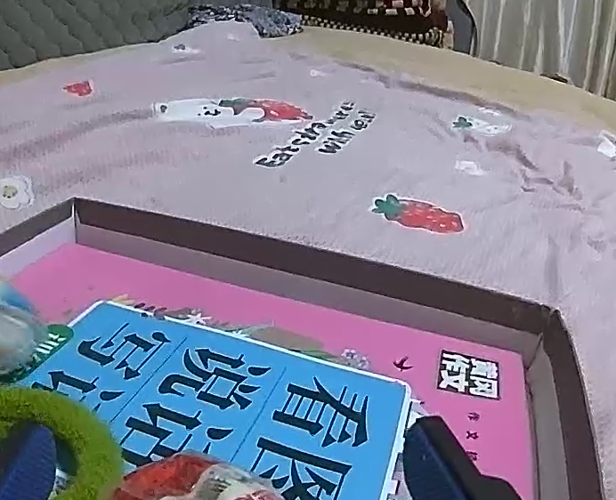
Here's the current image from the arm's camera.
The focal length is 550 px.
[INFO] depth of point (488, 80) (mm): 1099
[INFO] point (562, 97) vs point (305, 342) farther: point (562, 97)
[INFO] farther target (point (119, 362), point (158, 474)): point (119, 362)
[INFO] point (522, 452) distance from lens (mm): 210
[INFO] estimated 3D distance, point (444, 2) to point (562, 97) (mm): 1259
[INFO] measured depth of point (444, 2) (mm): 2167
